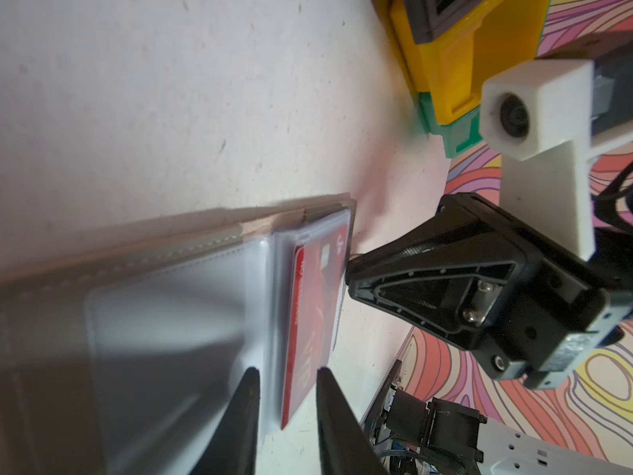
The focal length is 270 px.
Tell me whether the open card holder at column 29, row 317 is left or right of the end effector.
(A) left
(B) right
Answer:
A
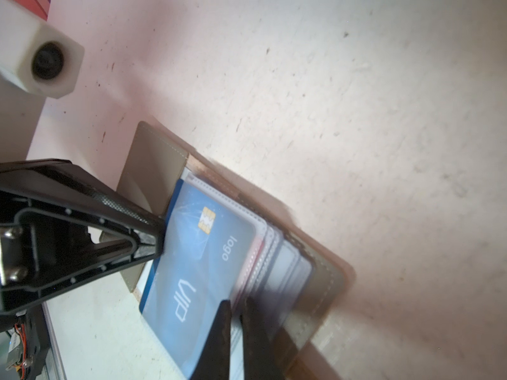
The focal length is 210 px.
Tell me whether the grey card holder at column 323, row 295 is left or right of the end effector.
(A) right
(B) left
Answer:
A
